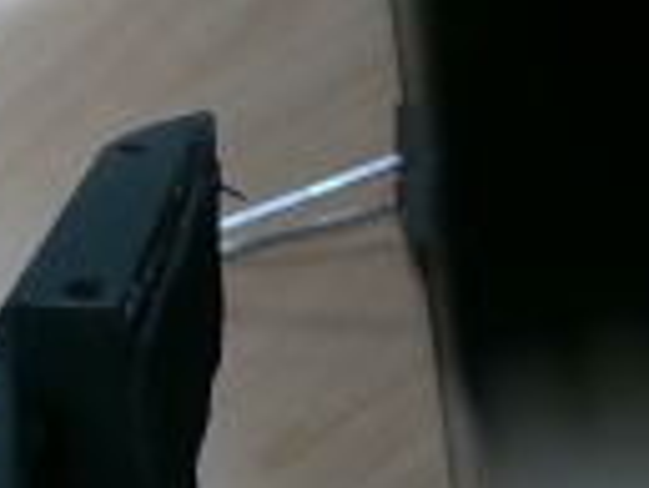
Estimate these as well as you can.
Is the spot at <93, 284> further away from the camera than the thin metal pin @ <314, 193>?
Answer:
no
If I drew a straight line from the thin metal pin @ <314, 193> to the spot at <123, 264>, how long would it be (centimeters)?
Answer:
About 25.3 cm apart.
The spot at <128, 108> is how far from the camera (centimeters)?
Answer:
That's 33.3 cm.
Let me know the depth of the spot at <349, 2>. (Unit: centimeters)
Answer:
Looks like 36.8 cm.
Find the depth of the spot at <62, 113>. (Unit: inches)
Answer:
12.9 in or so.
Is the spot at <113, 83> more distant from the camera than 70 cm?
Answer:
no
